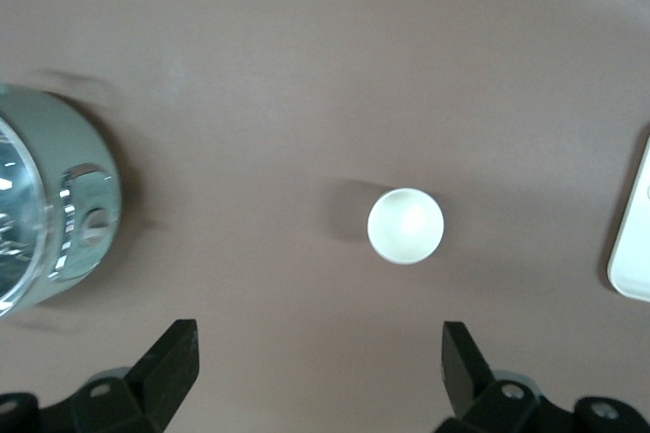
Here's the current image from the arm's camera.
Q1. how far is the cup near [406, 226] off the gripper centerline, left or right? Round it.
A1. Right: 0.07 m

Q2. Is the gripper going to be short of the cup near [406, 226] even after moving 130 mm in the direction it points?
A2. Yes

